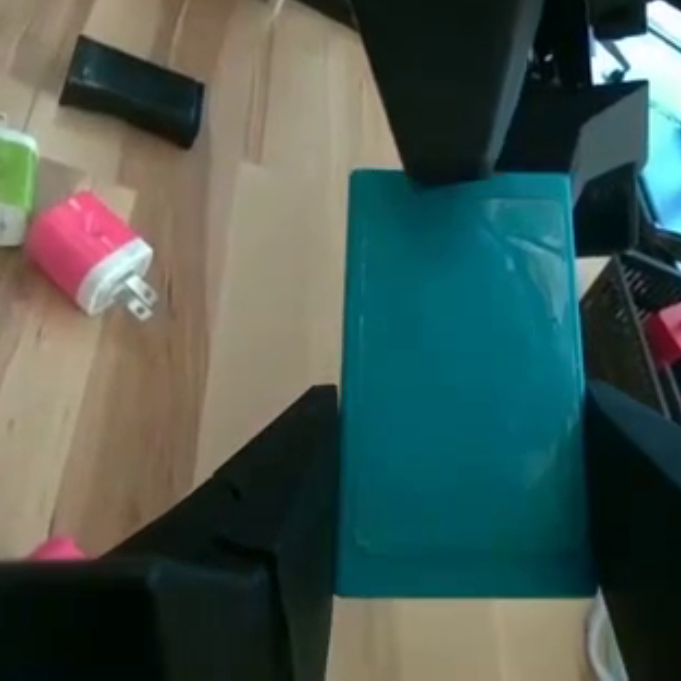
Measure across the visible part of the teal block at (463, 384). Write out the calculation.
Physical span ≈ 3.1 cm
Opposite edges: (343, 382), (582, 386)
Span in the image = √((582 - 343)² + (386 - 382)²) = 239 px
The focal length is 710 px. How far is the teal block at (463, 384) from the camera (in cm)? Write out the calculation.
Distance from the camera = focal length × physical span / span in the image = 710 × 3.1 / 239 = 9.2 cm
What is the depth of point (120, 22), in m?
0.37
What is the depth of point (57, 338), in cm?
25.6
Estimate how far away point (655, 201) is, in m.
2.73
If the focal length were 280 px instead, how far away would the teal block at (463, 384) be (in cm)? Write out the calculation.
Distance from the camera = focal length × physical span / span in the image = 280 × 3.1 / 239 = 3.6 cm
